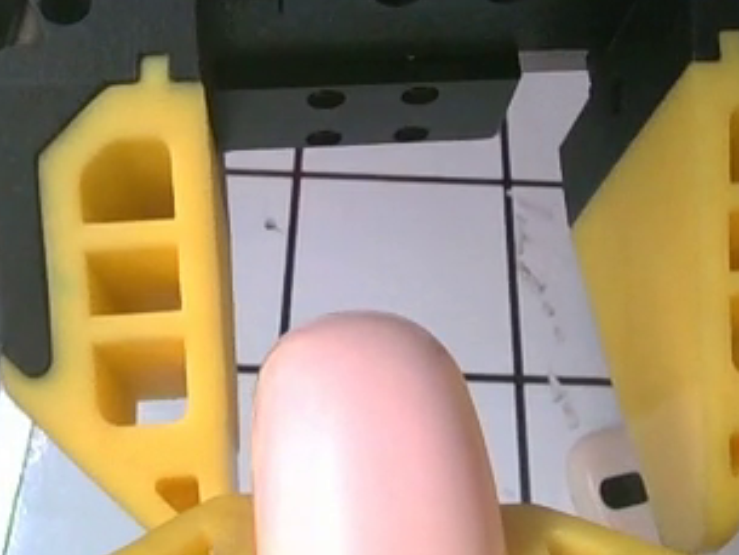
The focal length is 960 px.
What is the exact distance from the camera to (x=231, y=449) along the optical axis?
0.378 ft

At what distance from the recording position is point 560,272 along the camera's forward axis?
433mm

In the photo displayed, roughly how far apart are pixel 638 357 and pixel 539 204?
1.050 ft

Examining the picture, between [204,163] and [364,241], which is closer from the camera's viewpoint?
[204,163]

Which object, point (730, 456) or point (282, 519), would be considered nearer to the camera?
point (282, 519)

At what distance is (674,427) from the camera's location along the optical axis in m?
0.126

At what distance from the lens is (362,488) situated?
0.074 m

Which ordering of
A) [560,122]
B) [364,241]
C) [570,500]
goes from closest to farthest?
[570,500] → [364,241] → [560,122]

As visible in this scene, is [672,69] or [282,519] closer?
[282,519]

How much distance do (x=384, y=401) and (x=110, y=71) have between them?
2.22 inches

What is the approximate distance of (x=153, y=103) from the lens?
0.364 ft

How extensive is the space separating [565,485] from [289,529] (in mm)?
329

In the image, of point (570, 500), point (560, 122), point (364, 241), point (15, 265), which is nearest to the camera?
point (15, 265)

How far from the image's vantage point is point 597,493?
14.29 inches

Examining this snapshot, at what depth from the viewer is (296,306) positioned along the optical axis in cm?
42.0

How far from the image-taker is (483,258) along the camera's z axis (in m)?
0.435

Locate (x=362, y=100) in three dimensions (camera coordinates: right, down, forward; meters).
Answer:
(-0.001, -0.028, 0.151)

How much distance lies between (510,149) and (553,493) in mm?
168

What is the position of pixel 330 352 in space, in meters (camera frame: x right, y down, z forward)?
(-0.003, 0.006, 0.084)

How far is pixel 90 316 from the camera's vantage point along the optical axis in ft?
0.364

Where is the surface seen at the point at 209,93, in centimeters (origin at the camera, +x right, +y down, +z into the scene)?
(-2.1, -2.4, 12.4)

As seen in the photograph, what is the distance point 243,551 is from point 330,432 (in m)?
0.014

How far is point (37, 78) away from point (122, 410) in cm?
4.0
